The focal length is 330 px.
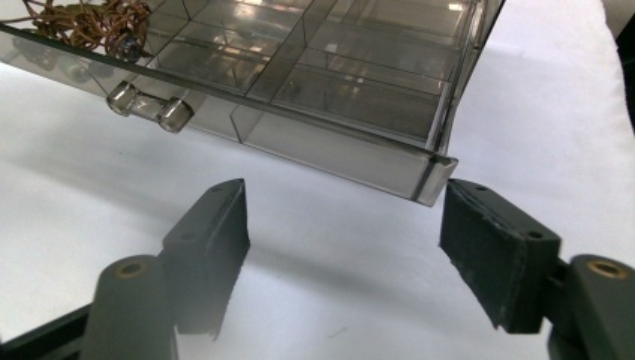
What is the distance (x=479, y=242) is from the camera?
82 millimetres

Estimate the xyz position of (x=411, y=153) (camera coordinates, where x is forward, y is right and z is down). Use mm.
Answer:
(99, 29, -8)

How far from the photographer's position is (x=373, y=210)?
187 mm

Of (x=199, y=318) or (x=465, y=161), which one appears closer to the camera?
(x=199, y=318)

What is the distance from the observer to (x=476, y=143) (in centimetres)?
21.5

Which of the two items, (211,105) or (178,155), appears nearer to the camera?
(211,105)

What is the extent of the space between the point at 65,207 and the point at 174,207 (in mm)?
66

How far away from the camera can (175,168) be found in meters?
0.207

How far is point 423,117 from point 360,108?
0.130 feet

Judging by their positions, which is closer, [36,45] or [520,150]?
[36,45]

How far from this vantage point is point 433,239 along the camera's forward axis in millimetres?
176

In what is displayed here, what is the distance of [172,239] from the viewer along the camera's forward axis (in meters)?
0.069

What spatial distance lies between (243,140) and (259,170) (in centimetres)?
7.1

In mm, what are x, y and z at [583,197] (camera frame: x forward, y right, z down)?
(190, 157, 10)

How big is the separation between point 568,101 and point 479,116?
0.070 m

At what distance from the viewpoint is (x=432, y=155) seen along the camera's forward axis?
0.319 feet

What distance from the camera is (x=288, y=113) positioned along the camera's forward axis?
11.1 cm

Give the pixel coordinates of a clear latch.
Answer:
[152, 105]
